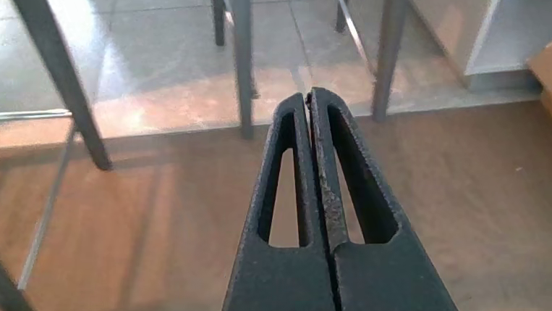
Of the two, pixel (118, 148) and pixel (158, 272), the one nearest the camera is pixel (158, 272).
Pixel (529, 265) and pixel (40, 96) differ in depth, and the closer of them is pixel (529, 265).
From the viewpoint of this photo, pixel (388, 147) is 113.6 centimetres away.
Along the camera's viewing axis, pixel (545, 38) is 123.5 centimetres out.
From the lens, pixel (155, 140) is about 114.6 centimetres away.
